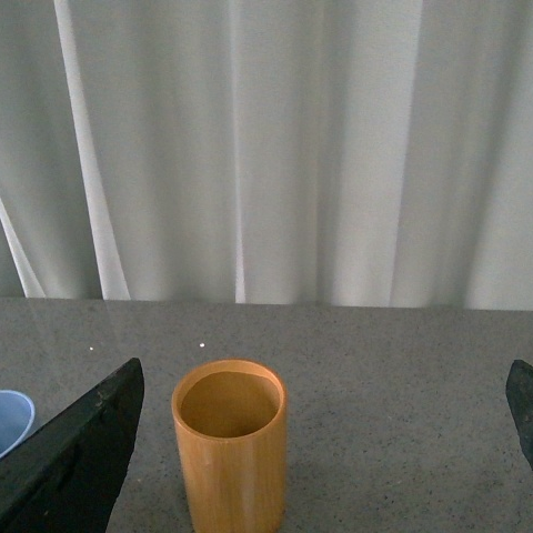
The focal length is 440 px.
required end effector move to reach the blue cup (cm; count right and up and forward as positive):
[-23, -21, 17]
